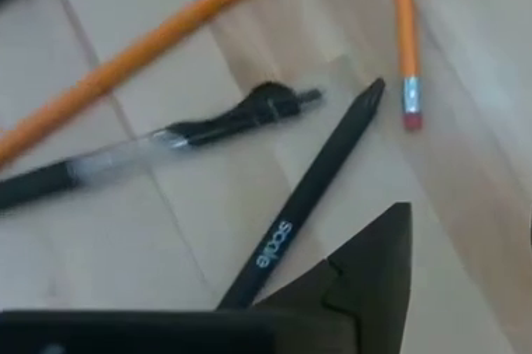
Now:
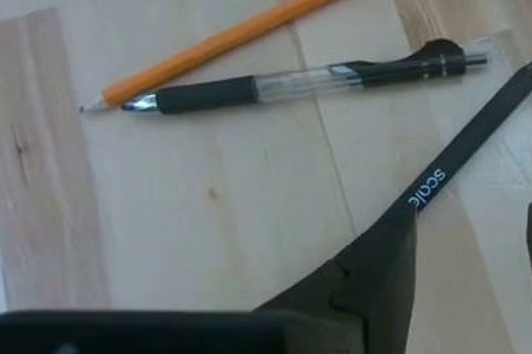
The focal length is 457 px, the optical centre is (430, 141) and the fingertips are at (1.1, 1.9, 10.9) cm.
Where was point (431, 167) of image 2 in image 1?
[279, 218]
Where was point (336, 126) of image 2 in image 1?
[176, 192]
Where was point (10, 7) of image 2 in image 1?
out of view
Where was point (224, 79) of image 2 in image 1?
[44, 165]
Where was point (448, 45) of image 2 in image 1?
[276, 89]
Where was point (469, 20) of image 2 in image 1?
[299, 53]
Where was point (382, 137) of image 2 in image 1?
[226, 195]
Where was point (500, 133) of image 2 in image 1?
[348, 166]
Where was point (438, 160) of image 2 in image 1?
[286, 209]
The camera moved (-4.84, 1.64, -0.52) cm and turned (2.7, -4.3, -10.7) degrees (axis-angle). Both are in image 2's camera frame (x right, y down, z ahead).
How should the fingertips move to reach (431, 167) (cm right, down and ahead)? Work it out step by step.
Same point in image 1: (279, 218)
Lens distortion: small
Without the rotation = (279, 218) rotated by (-2.7, 4.3, 10.7) degrees = (302, 212)
Shift in x = 302 - 431 = -129 px
Pixels from centre = 302 - 430 = -128 px
Depth = (focal length * move right - pixels from centre * move ahead) / shift = (457 * (-4.84) - (-128) * (-0.52)) / (-129) = (-2211.88 - 66.56) / (-129) = -2278.44 / (-129) = 17.7 cm
Right of the camera = (x - centre x) * depth / focal length = (431 - 430) * 17.7 / 457 = 0.0 cm
Down from the camera = (y - centre y) * depth / focal length = (167 - 141) * 17.7 / 457 = 1.0 cm
Offset = (right, down, depth) - fingertips = (0.0, 1.0, 17.7) - (1.1, 1.9, 10.9) = (-1.1, -0.9, 6.8) cm
Between the fingers? no
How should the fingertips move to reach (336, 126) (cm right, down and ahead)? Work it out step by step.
Same point in image 1: (176, 192)
Lens distortion: small
Without the rotation = (176, 192) rotated by (-2.7, 4.3, 10.7) degrees = (211, 168)
Shift in x = 211 - 336 = -125 px
Pixels from centre = 211 - 430 = -219 px
Depth = (focal length * move right - pixels from centre * move ahead) / shift = (457 * (-4.84) - (-219) * (-0.52)) / (-125) = (-2211.88 - 113.88) / (-125) = -2325.76 / (-125) = 18.6 cm
Right of the camera = (x - centre x) * depth / focal length = (336 - 430) * 18.6 / 457 = -3.8 cm
Down from the camera = (y - centre y) * depth / focal length = (126 - 141) * 18.6 / 457 = -0.6 cm
Offset = (right, down, depth) - fingertips = (-3.8, -0.6, 18.6) - (1.1, 1.9, 10.9) = (-4.9, -2.5, 7.7) cm
Between the fingers? no
